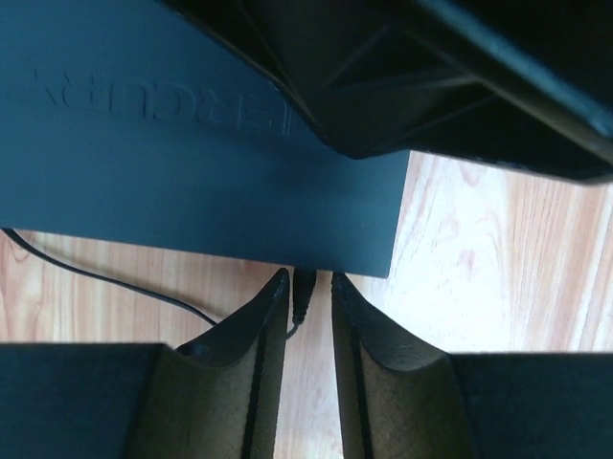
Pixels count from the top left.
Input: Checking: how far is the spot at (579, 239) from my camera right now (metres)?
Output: 0.151 m
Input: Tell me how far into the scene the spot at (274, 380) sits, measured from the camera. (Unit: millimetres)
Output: 108 mm
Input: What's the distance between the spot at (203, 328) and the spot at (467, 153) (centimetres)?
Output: 13.3 cm
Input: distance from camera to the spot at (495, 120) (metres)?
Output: 0.060 m
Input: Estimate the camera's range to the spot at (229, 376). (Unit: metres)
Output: 0.052 m
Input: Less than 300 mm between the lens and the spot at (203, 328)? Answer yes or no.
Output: yes
